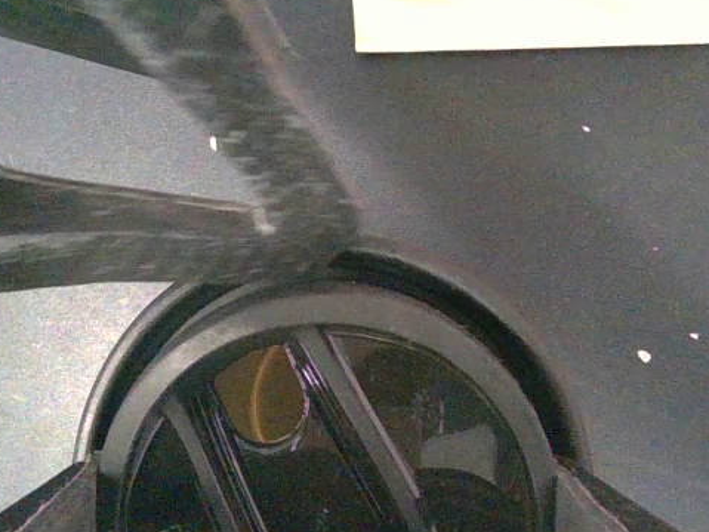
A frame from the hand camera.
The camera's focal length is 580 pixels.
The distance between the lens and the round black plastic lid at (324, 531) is nine centimetres.
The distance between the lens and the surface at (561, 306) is twenty centimetres.
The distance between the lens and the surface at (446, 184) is twenty-one centimetres.
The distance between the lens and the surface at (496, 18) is twenty-one centimetres.
